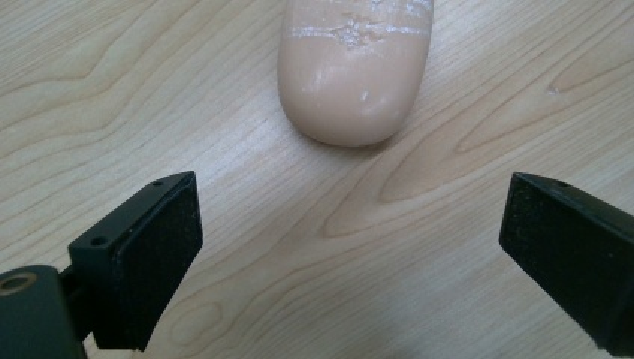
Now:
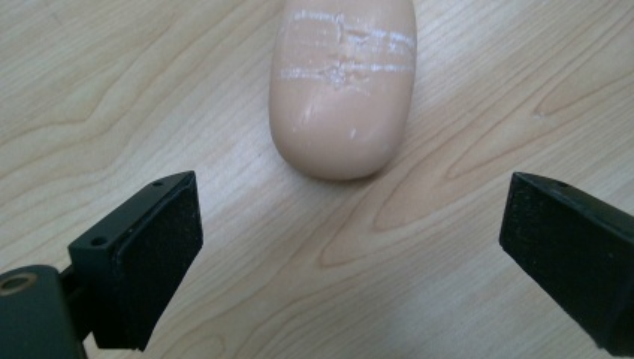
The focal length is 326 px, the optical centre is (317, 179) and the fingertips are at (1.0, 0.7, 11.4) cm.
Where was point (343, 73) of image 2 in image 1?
[356, 34]
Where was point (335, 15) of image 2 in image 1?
out of view
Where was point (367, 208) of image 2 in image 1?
[373, 178]
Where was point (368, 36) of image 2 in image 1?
out of view
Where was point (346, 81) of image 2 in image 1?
[359, 42]
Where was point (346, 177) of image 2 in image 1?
[354, 144]
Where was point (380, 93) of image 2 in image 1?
[394, 56]
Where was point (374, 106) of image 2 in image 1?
[387, 70]
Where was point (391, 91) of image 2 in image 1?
[405, 55]
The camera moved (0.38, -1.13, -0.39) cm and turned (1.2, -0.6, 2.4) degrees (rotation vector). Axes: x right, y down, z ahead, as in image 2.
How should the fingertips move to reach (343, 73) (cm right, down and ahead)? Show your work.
Match in image 1: (356, 34)
Lens distortion: small
Corrected for the turn = (356, 34) rotated by (-1.2, 0.6, -2.4) degrees = (353, 40)
Shift in y = 40 − 73 = -33 px
Pixels from centre = 40 − 179 = -139 px
Depth = (focal length × move down − pixels from centre × move ahead) / shift = (326 × (-1.13) − (-139) × (-0.39)) / (-33) = (-368.38 − 54.21) / (-33) = -422.59 / (-33) = 12.8 cm
Right of the camera = (x − centre x) × depth / focal length = (343 − 317) × 12.8 / 326 = 1.0 cm
Down from the camera = (y − centre y) × depth / focal length = (73 − 179) × 12.8 / 326 = -4.2 cm
From the fingertips = (right, down, depth) − fingertips = (1.0, -4.2, 12.8) − (1.0, 0.7, 11.4) = (0.0, -4.9, 1.4) cm
Between the fingers? no
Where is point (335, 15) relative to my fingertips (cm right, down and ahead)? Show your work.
Match in image 1: out of view, so can't triangulate
Depth by eye ≈ 12.4 cm
Right of the camera = (x − centre x) × depth / focal length = (335 − 317) × 12.4 / 326 = 0.7 cm
Down from the camera = (y − centre y) × depth / focal length = (15 − 179) × 12.4 / 326 = -6.2 cm
From the fingertips = (right, down, depth) − fingertips = (0.7, -6.2, 12.4) − (1.0, 0.7, 11.4) = (-0.3, -6.9, 1.0) cm
Between the fingers? no
